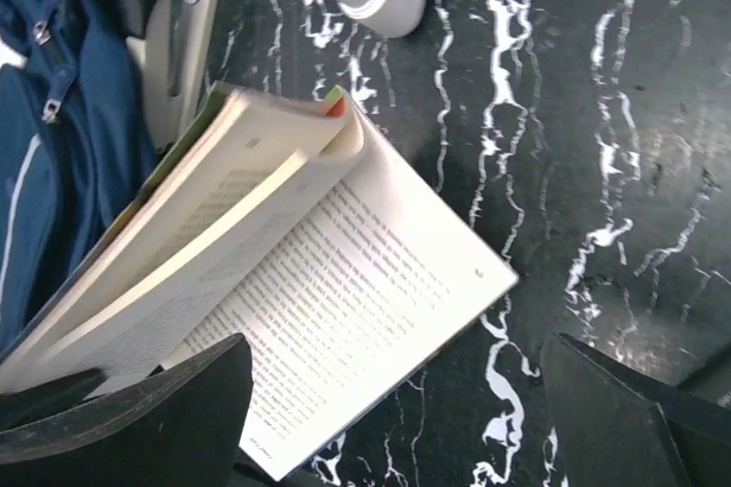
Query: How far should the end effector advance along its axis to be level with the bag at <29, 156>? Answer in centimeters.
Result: Approx. 21.6 cm.
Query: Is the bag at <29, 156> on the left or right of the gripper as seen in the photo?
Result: My answer: left.
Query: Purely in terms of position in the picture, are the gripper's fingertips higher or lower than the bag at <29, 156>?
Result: The gripper's fingertips are lower in the picture.
